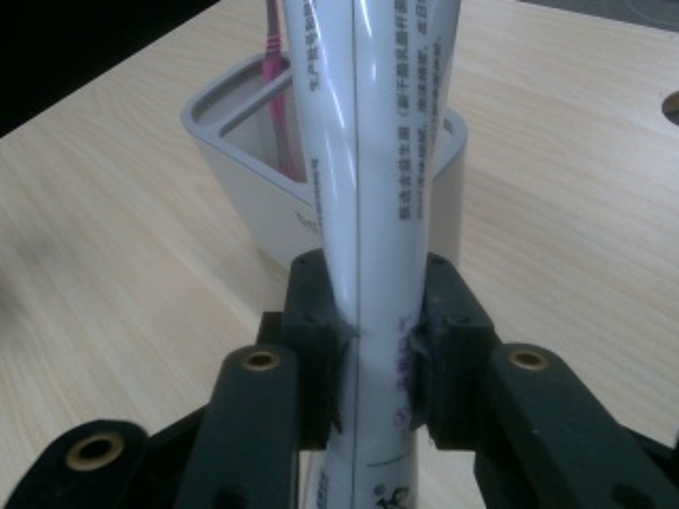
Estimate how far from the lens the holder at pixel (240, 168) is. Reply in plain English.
The holder at pixel (240, 168) lies at roughly 228 mm from the camera.
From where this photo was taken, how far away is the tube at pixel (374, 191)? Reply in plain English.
The depth of the tube at pixel (374, 191) is 77 mm.
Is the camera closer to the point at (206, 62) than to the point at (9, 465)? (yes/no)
no
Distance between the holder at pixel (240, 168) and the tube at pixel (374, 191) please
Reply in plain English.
The real-world distance between the holder at pixel (240, 168) and the tube at pixel (374, 191) is approximately 164 mm.
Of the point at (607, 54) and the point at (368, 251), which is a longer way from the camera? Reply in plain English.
Looking at the point at (607, 54) and the point at (368, 251), the one further back is the point at (607, 54).
